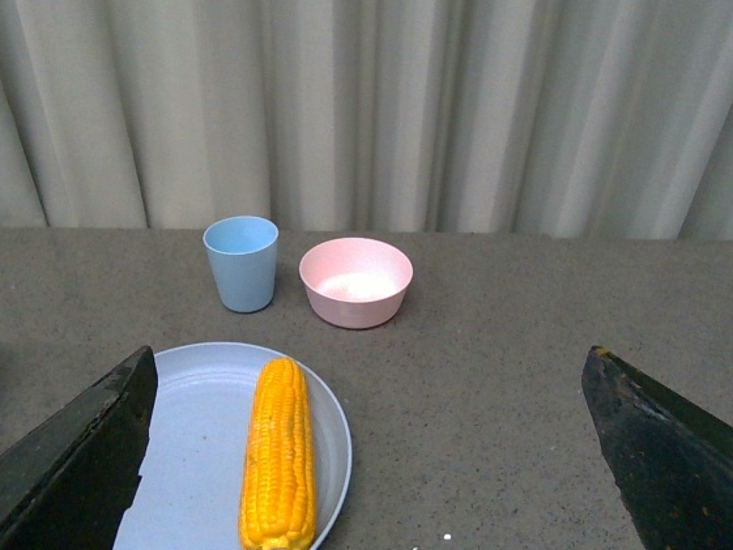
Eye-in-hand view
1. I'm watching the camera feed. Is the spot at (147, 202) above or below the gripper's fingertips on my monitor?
Above.
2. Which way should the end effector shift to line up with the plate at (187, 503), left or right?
Left.
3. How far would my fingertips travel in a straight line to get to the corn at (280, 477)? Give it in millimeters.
262 millimeters.
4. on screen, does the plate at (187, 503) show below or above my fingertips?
Below.
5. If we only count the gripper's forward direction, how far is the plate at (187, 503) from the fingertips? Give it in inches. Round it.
6 inches.
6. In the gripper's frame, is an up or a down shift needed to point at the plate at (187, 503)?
Down.
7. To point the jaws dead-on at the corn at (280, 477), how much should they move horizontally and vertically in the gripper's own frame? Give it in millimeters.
Left: 32 millimeters, down: 223 millimeters.
